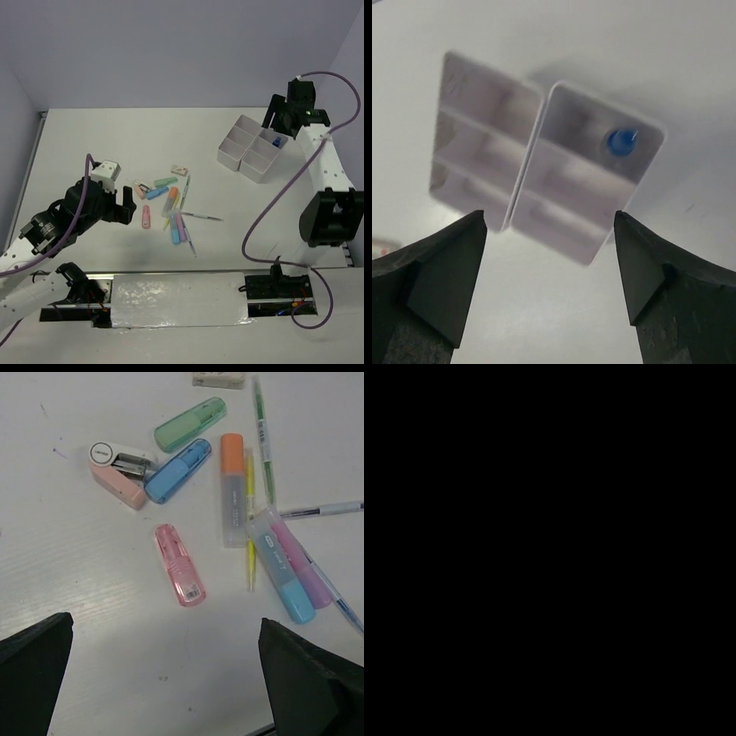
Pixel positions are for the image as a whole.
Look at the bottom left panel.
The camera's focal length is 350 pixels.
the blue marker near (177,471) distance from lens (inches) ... 14
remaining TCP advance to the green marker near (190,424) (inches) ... 11
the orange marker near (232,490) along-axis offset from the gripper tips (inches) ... 8
